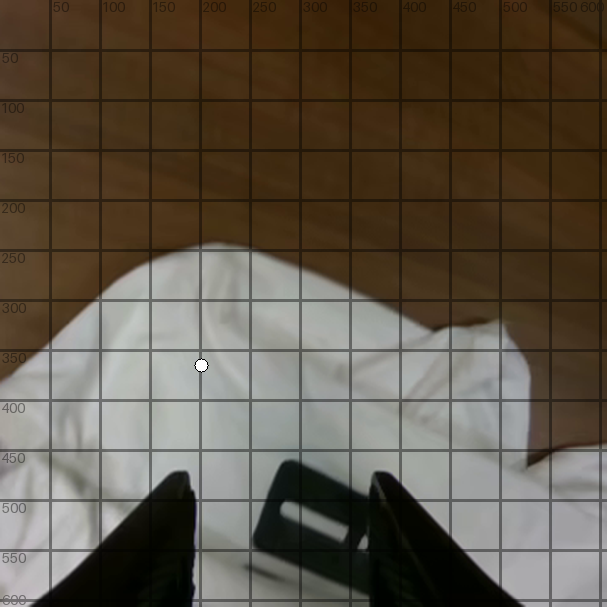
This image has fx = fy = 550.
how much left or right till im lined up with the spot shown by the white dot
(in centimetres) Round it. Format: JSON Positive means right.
{"right_cm": -4}
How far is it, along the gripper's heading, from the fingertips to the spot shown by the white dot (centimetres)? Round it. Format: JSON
{"estimate_cm": 16}
